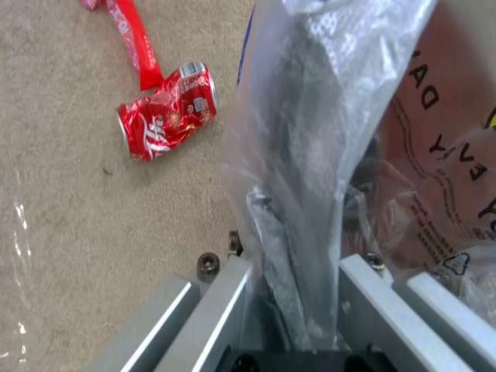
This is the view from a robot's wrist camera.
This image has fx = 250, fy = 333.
how long the crushed red can located at (157, 122) in real life
0.128 m
What depth would a depth sensor at the camera report for the crushed red can located at (157, 122)?
0.334 m
